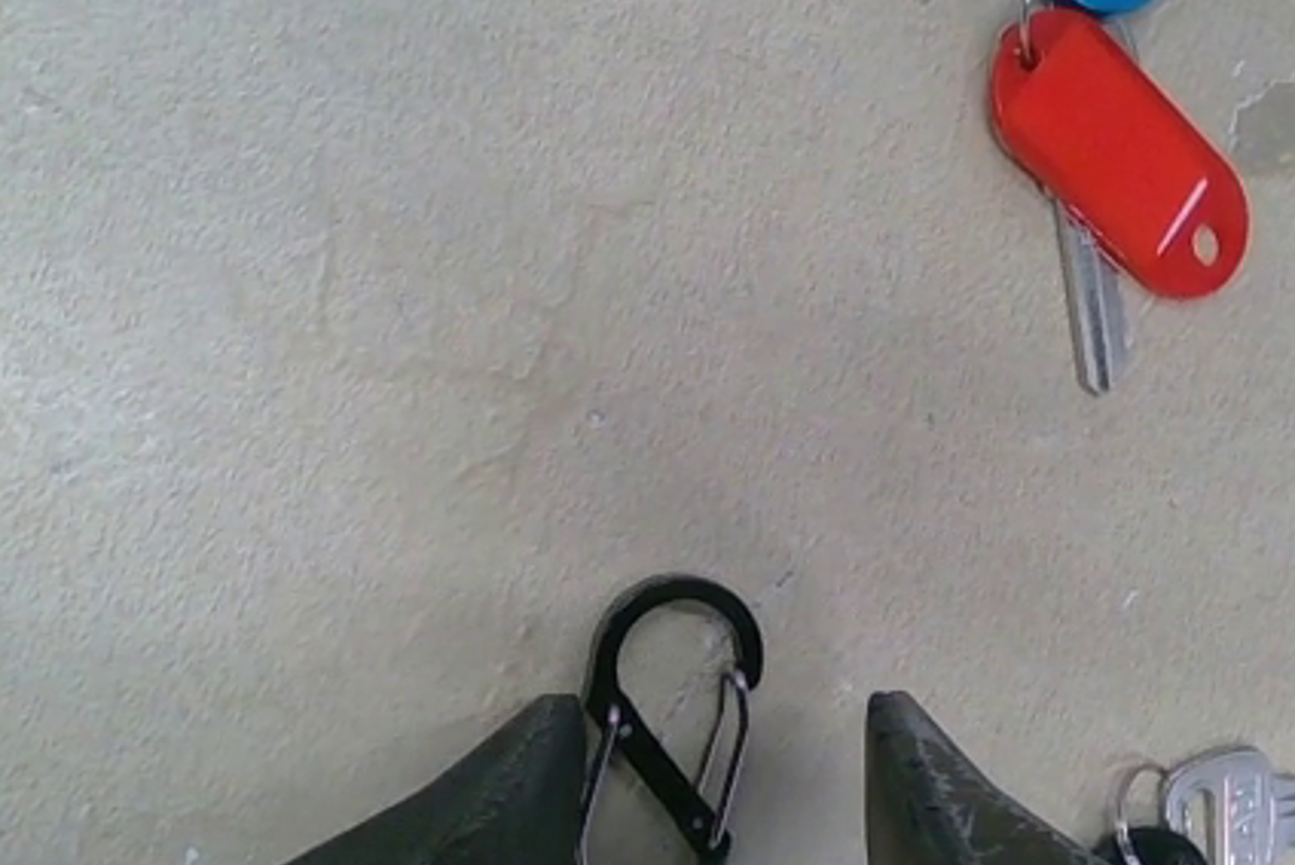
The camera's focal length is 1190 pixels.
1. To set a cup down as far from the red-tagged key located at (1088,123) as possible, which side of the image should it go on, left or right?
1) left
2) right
1
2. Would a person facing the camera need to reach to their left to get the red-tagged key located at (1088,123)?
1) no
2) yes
2
